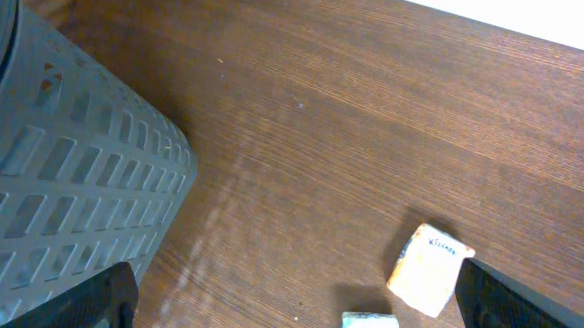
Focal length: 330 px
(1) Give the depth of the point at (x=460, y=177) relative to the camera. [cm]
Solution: Looks like 34.7 centimeters.
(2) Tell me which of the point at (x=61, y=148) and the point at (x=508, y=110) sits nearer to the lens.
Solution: The point at (x=61, y=148), I think.
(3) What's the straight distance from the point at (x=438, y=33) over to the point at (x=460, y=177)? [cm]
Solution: Around 17.5 centimeters.
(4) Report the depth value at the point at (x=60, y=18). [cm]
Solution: 49.9 centimeters.
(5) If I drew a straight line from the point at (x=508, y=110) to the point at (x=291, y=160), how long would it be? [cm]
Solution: About 24.8 centimeters.
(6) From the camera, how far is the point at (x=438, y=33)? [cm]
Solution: 38.2 centimeters, roughly.
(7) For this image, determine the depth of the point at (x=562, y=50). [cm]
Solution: About 35.1 centimeters from the camera.
